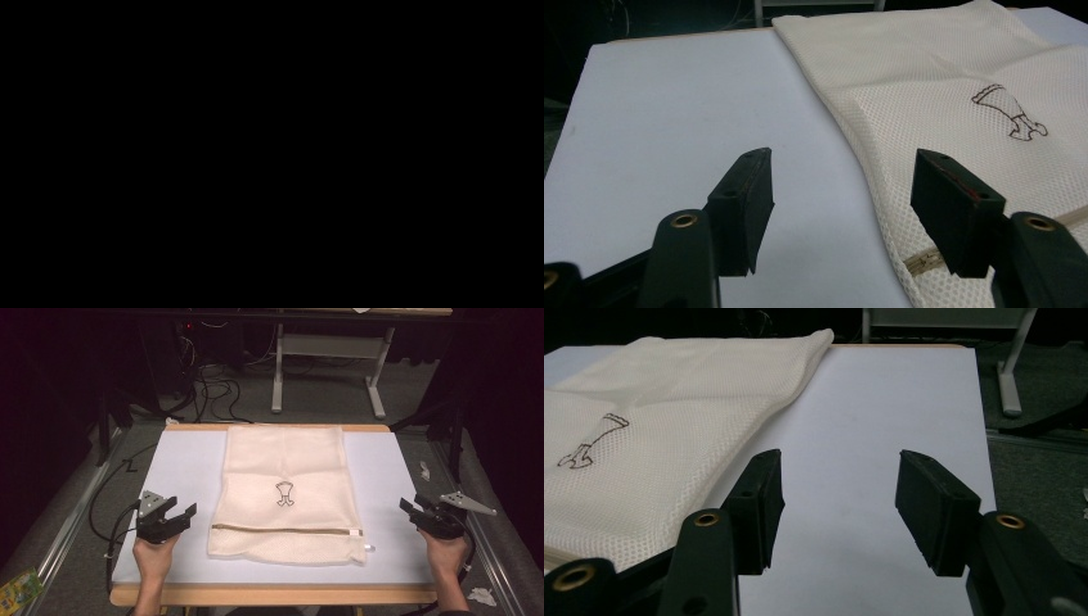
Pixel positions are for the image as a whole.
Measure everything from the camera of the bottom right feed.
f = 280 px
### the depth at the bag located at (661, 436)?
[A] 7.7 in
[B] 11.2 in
[B]

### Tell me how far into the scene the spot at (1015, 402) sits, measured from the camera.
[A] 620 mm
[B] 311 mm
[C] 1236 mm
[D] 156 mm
[C]

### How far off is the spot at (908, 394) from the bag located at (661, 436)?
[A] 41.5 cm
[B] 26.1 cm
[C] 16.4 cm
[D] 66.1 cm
[B]

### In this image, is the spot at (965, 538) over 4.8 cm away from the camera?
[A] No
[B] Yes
[B]

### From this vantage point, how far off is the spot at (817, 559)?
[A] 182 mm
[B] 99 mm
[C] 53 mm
[A]

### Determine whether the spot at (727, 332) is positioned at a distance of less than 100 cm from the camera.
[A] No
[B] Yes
[A]

